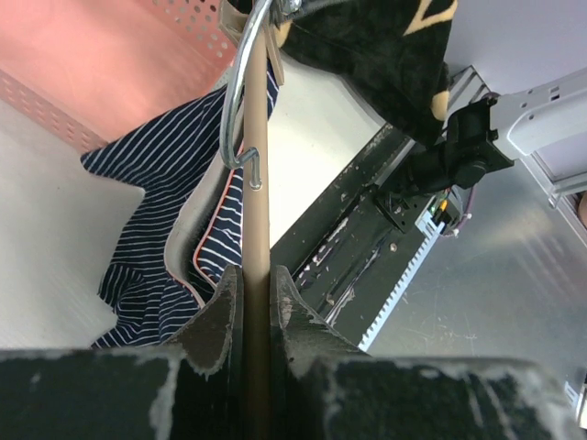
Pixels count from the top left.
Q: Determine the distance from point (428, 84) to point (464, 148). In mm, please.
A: 106
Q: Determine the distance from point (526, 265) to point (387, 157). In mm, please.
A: 325
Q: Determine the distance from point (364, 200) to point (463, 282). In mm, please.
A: 208
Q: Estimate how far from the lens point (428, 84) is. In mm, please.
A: 531
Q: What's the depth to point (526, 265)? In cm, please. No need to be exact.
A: 70
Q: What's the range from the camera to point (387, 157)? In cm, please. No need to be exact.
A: 60
